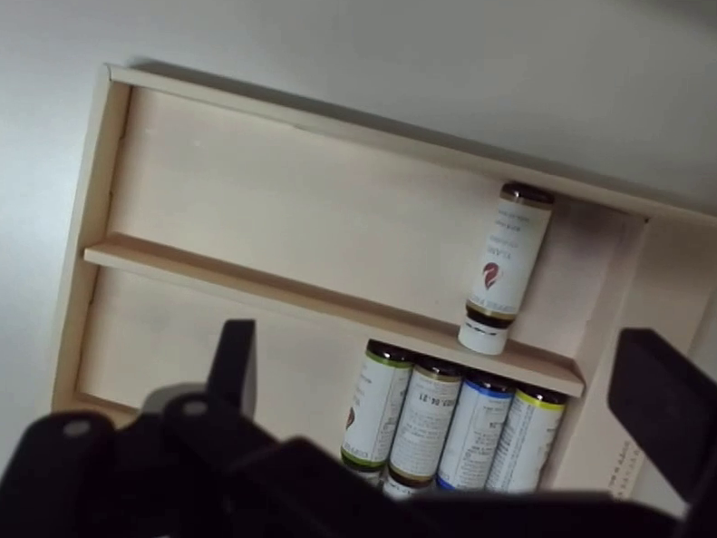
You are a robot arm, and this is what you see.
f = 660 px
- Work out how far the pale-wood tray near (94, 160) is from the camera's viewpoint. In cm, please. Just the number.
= 30
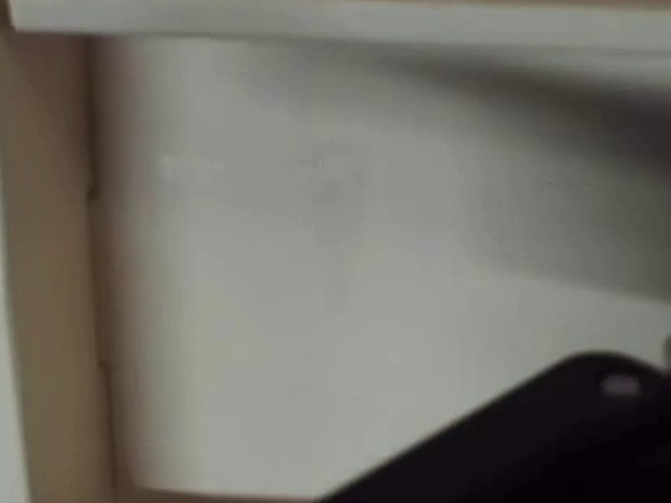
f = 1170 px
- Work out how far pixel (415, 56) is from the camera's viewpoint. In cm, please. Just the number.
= 18
